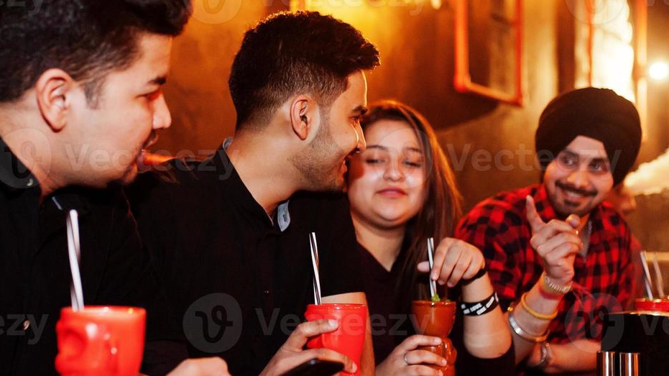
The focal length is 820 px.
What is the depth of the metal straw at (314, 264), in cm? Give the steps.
Edges: (312, 232), (318, 305)
Physical size ≈ 12.4 cm
Apparent size = sqrt((318 - 312)^2 + (305 - 232)^2) = 73 px
Depth = focal length * physical size / apparent size = 820 * 12.4 / 73 = 139.3 cm
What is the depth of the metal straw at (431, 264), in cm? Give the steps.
Edges: (429, 237), (435, 302)
Physical size ≈ 14.2 cm
Apparent size = sqrt((435 - 429)^2 + (302 - 237)^2) = 65 px
Depth = focal length * physical size / apparent size = 820 * 14.2 / 65 = 179.1 cm
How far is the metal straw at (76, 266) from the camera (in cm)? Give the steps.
Edges: (71, 209), (77, 310)
Physical size ≈ 12.0 cm
Apparent size = sqrt((77 - 71)^2 + (310 - 209)^2) = 101 px
Depth = focal length * physical size / apparent size = 820 * 12.0 / 101 = 97.4 cm
